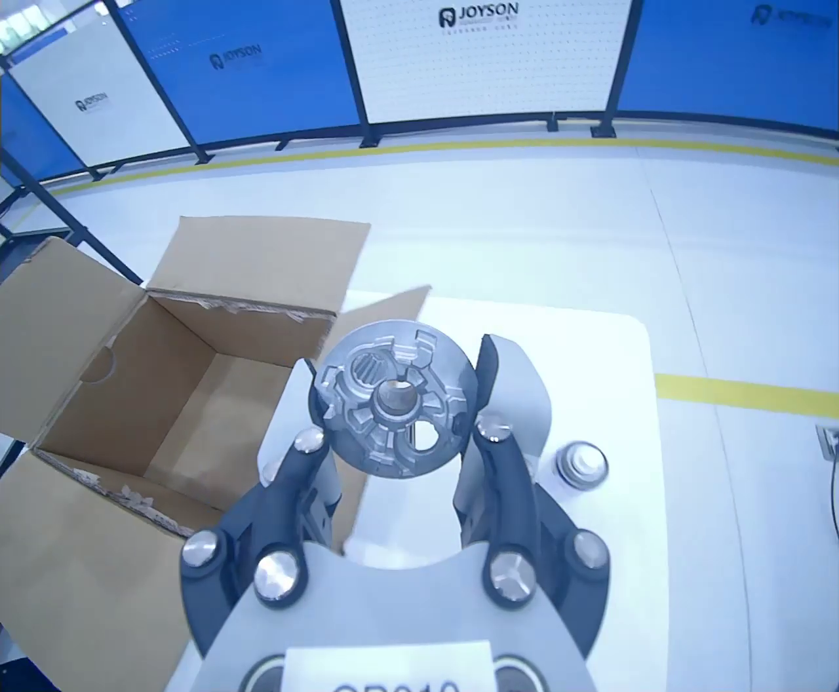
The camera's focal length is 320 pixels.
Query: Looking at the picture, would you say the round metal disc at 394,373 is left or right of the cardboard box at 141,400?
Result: Right.
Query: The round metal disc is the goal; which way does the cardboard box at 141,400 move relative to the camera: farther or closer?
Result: Closer.
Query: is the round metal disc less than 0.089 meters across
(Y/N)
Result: Y.
